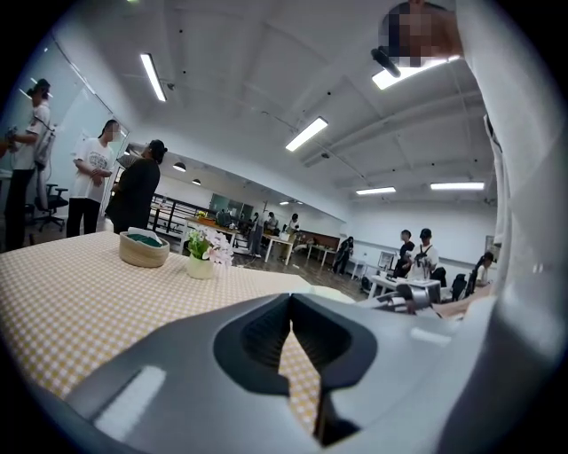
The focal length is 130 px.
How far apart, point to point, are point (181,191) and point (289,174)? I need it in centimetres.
432.7 centimetres
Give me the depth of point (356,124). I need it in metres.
I'd say 2.224 metres.
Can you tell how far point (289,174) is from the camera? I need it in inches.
Estimated at 159.4 inches.
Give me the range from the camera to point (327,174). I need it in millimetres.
I'd estimate 4424 millimetres.
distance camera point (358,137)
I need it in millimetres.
2483 millimetres.
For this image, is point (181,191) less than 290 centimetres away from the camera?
no
